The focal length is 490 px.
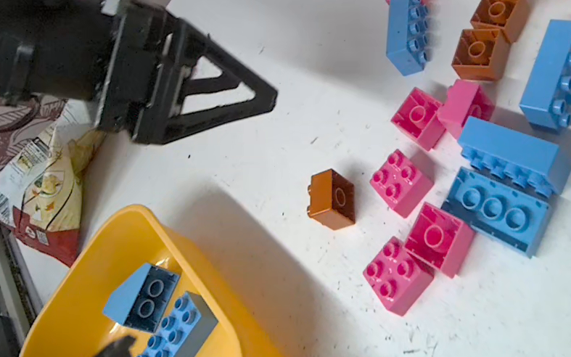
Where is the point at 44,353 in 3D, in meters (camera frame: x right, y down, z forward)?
(-0.191, 0.128, 0.483)

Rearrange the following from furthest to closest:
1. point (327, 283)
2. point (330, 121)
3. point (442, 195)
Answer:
point (330, 121)
point (327, 283)
point (442, 195)

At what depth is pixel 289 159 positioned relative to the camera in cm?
45.2

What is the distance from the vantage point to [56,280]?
2.051ft

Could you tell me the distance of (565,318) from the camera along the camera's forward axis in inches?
10.25

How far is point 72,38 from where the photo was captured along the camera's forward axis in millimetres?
280

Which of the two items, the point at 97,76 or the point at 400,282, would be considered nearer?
the point at 97,76

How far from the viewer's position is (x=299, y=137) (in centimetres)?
45.4

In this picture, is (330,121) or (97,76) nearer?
(97,76)

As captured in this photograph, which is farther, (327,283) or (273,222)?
(273,222)

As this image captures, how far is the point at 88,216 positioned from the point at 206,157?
18.8 centimetres

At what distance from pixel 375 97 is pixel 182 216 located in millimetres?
228

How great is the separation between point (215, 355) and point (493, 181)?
0.248 m

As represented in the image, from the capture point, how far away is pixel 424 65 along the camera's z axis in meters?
0.387

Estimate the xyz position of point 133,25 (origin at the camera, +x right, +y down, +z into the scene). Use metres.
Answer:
(-0.077, -0.076, 0.266)

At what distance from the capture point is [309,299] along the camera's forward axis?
0.384 m

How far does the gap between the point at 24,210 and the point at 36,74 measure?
39.3 centimetres

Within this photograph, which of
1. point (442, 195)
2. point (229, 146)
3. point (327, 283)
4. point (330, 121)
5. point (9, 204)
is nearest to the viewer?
point (442, 195)

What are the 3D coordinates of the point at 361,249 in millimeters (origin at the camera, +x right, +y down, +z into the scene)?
(58, 47, 366)

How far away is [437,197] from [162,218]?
0.306 m

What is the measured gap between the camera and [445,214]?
0.303 metres

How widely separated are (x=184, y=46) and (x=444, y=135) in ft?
0.633

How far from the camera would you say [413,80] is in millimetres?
390
